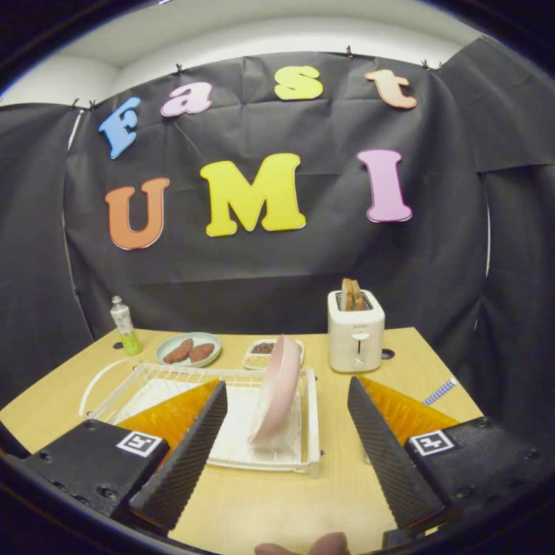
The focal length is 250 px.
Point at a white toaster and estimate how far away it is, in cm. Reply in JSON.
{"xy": [354, 324], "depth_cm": 52.5}
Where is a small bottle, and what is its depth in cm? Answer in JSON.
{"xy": [120, 311], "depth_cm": 60.7}
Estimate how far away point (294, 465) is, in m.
0.231
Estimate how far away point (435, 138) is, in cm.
68.4
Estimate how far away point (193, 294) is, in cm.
88.2
